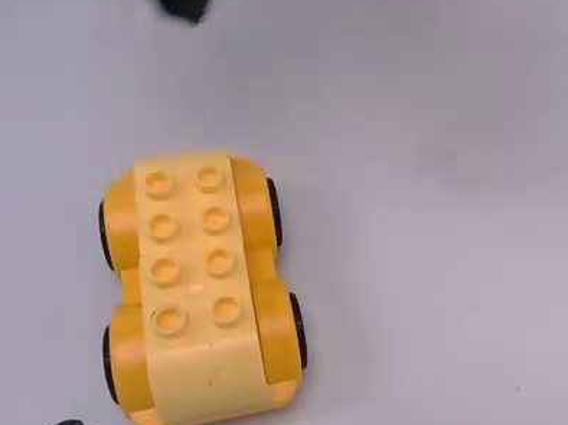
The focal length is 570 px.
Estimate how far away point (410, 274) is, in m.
0.23
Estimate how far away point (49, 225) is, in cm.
21.5
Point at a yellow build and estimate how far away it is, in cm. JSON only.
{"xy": [202, 345], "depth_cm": 16.0}
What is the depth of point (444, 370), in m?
0.21
